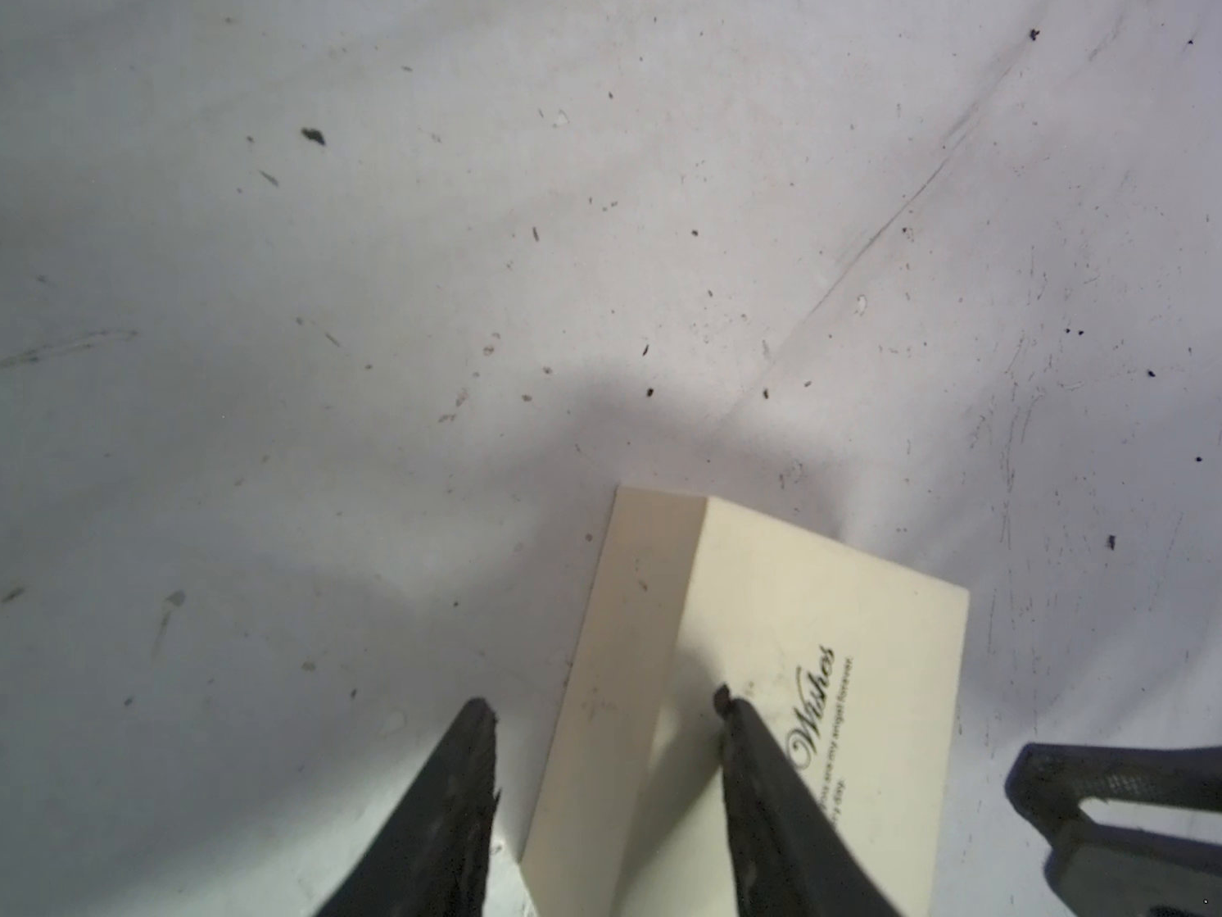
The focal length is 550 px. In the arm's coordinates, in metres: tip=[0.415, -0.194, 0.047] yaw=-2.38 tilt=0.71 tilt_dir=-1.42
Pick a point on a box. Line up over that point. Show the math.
Box: pixel (732, 597)
Spot straight below the gripper: (609, 726)
Gap right in the picture ~ 0.021 m
Gap up in the picture ~ 0.020 m
Picture right, in the arm's axes = (cos(yaw), sin(yaw)) = (cos(-2.38), sin(-2.38)) = (-0.724, -0.690)
Picture up, in the arm's axes = (-sin(yaw), cos(yaw)) = (0.690, -0.724)
Move = gap right * picture right + gap up * picture up = 0.021 * (-0.724, -0.690) + 0.020 * (0.690, -0.724) = (-0.001, -0.029) m
Target = tip + move = (0.415, -0.194) + (-0.001, -0.029) = (0.414, -0.223) m
Length of the move = sqrt((-0.001)**2 + (-0.029)**2) = 0.029 m
Lined up before moving (within 0.02 m)? 0.029 >= 0.02, so no
